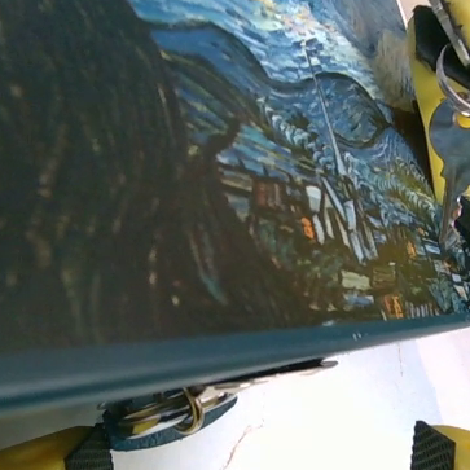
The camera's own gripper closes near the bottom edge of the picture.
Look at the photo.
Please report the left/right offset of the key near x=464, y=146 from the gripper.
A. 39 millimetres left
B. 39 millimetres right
B. 39 millimetres right
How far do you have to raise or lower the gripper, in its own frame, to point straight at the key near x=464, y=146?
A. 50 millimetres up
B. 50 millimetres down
A. 50 millimetres up
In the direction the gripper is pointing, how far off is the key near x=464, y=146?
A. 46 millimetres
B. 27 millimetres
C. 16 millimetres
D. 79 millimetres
B. 27 millimetres
